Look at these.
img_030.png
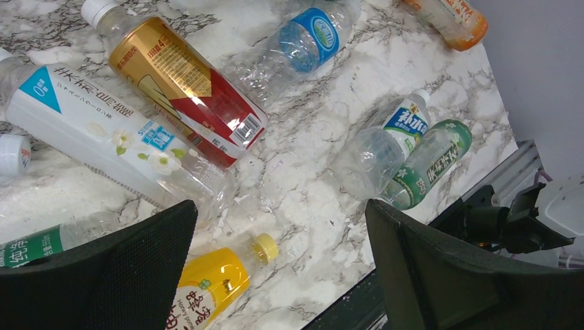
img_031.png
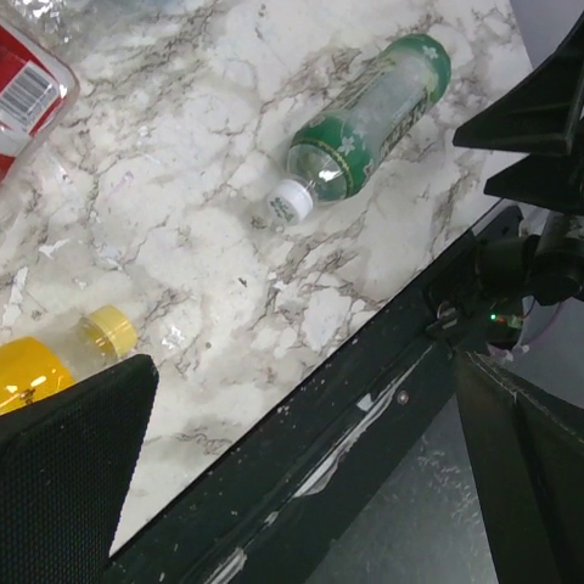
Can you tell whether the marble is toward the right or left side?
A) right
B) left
B

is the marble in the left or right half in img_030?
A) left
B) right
B

